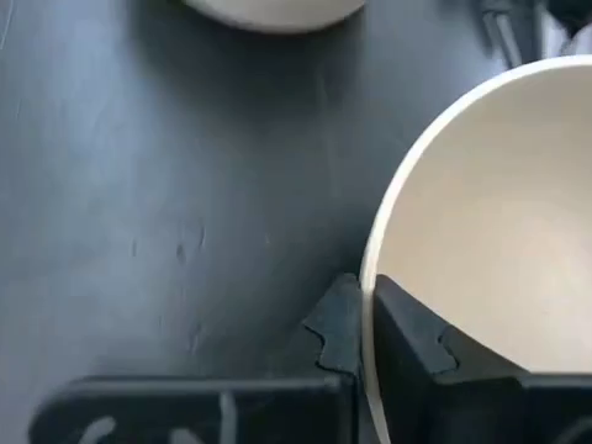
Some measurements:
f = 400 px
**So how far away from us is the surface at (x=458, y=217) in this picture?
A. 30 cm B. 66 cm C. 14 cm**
C

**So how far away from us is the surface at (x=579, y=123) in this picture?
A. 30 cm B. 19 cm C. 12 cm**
C

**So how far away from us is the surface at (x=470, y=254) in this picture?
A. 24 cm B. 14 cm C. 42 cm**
B

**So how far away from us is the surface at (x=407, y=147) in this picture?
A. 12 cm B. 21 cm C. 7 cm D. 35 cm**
B

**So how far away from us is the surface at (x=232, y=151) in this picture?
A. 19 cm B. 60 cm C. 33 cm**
A

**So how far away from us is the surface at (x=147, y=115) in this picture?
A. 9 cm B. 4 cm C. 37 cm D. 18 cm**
D

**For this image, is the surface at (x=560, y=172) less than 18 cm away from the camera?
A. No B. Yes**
B

